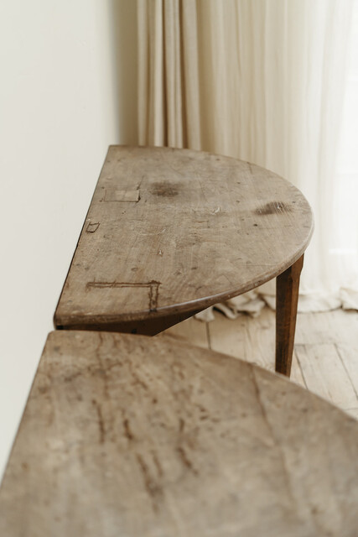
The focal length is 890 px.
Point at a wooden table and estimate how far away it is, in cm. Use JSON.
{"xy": [183, 242], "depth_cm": 191.4}
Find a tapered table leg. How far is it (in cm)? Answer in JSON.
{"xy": [287, 315], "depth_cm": 227.3}
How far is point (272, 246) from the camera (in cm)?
189.7
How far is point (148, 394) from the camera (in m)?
1.539
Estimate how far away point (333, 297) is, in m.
3.089
